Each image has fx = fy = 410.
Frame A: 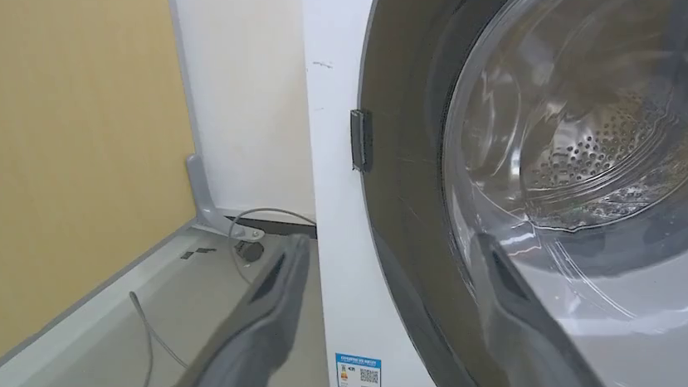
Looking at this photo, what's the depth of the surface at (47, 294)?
Approx. 31.0 inches
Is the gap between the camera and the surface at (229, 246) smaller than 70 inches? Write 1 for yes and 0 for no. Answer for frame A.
1
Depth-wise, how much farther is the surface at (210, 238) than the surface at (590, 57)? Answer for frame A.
Approx. 33.0 inches
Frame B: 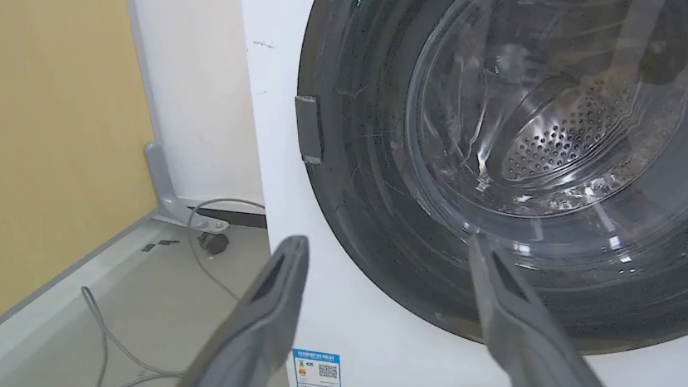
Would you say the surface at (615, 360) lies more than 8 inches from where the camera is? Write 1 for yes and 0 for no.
1
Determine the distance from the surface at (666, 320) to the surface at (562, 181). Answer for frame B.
Approx. 7.0 inches
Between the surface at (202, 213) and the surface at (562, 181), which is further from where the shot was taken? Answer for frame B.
The surface at (202, 213)
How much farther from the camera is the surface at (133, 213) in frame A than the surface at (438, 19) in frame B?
23.9 inches
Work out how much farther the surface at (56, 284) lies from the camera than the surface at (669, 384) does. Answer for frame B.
Approx. 17.2 inches
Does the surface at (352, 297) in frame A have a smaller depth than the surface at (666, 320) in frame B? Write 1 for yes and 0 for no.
0
